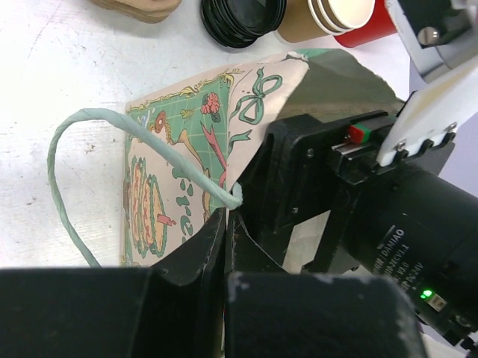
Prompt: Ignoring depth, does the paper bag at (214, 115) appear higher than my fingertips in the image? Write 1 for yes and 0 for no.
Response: 1

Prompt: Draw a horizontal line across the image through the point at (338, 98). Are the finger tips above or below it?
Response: below

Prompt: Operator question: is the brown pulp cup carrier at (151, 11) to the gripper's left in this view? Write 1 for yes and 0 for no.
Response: 1

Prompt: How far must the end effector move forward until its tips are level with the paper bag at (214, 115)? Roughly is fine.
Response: 4 centimeters

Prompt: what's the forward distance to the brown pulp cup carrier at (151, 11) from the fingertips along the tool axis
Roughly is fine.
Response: 22 centimeters

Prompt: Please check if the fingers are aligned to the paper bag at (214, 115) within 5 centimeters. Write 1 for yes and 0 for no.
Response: 1

